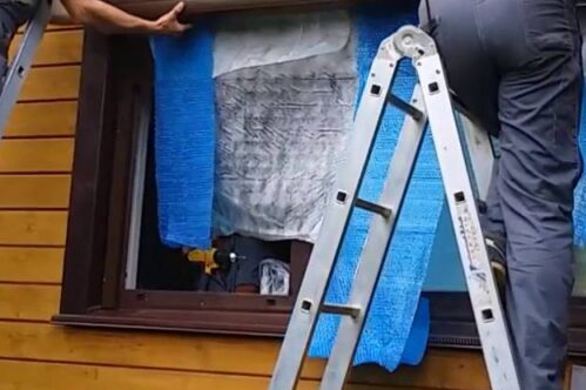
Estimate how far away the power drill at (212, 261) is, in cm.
307.6
